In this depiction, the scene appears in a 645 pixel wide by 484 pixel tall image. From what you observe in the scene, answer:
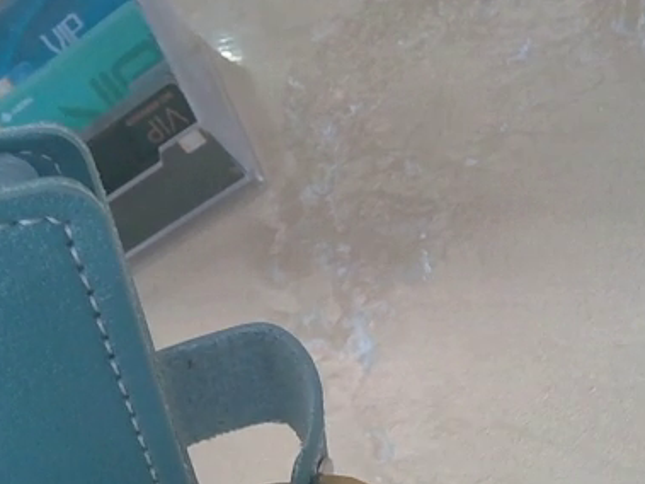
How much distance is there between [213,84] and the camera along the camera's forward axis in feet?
1.082

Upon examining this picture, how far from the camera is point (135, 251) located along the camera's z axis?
0.333 m

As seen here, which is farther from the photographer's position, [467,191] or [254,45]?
[254,45]

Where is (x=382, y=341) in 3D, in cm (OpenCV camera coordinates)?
(2.5, 4.2, 28.3)

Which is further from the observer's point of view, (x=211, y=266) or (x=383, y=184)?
(x=211, y=266)

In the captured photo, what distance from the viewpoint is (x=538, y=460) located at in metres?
0.251

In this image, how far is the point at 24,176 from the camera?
0.073m

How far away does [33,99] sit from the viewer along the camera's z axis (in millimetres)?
314

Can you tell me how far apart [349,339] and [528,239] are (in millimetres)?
85

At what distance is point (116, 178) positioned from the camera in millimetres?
303

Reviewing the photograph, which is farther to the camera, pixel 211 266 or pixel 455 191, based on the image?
pixel 211 266

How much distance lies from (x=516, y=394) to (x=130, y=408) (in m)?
0.210

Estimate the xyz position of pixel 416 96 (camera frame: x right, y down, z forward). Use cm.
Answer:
(4.2, -6.5, 30.4)

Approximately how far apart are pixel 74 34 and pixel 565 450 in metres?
0.279

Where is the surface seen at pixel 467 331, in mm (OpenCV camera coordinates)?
(58, 36, 272)

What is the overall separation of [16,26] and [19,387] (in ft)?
0.952

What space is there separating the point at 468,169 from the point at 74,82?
18.3 cm

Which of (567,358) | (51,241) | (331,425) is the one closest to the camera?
(51,241)

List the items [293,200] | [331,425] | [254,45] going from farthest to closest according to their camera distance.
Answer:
[254,45] → [293,200] → [331,425]

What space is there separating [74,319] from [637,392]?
22.9 cm

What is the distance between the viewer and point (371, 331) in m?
0.286

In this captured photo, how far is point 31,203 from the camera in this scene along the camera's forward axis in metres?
0.064

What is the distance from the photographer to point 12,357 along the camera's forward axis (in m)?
0.071
